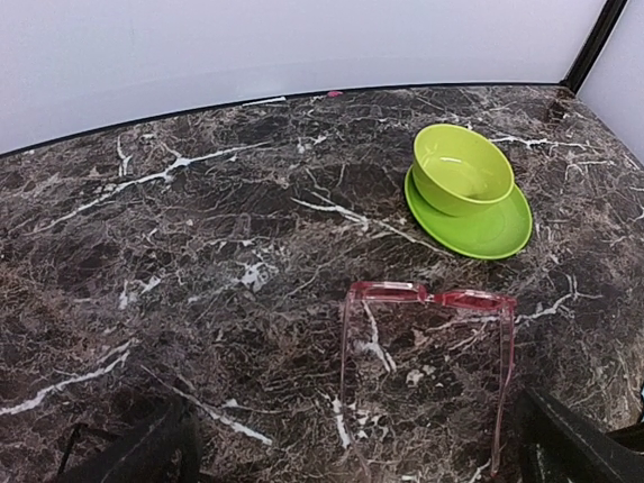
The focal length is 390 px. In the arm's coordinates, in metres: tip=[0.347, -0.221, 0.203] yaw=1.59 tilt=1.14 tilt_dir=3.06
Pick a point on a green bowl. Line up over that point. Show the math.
Green bowl: pixel (463, 174)
Spot straight below the gripper: (305, 462)
Gap right in the picture ~ 0.162 m
Gap up in the picture ~ 0.294 m
Picture right, in the arm's axes = (cos(yaw), sin(yaw)) = (cos(1.59), sin(1.59)) = (-0.019, 1.000)
Picture up, in the arm's axes = (-sin(yaw), cos(yaw)) = (-1.000, -0.019)
Move = gap right * picture right + gap up * picture up = 0.162 * (-0.019, 1.000) + 0.294 * (-1.000, -0.019) = (-0.297, 0.156) m
Goal = tip + move = (0.347, -0.221) + (-0.297, 0.156) = (0.050, -0.065) m
Length of the move = sqrt((-0.297)**2 + 0.156**2) = 0.335 m
Lined up before the move (within 0.02 m)? 0.335 >= 0.02, so no
